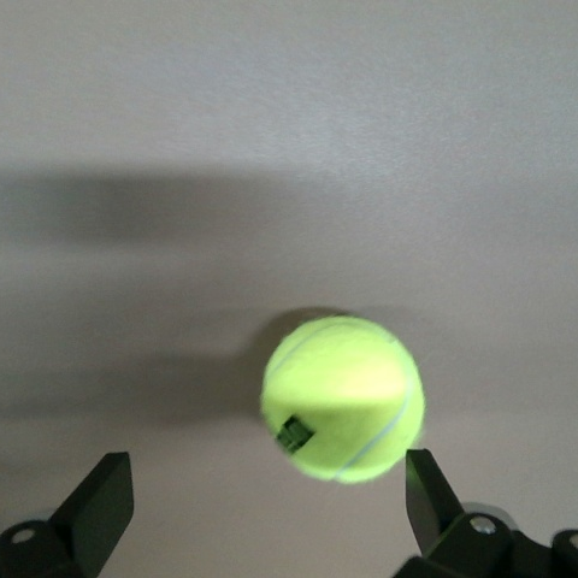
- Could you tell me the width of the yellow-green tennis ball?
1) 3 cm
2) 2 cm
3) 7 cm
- 3
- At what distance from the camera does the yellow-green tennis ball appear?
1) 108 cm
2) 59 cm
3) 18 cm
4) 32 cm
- 3
